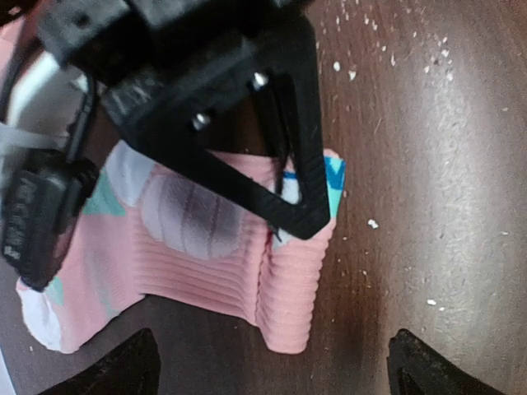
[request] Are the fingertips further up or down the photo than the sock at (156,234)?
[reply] down
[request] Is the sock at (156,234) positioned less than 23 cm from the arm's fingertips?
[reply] yes
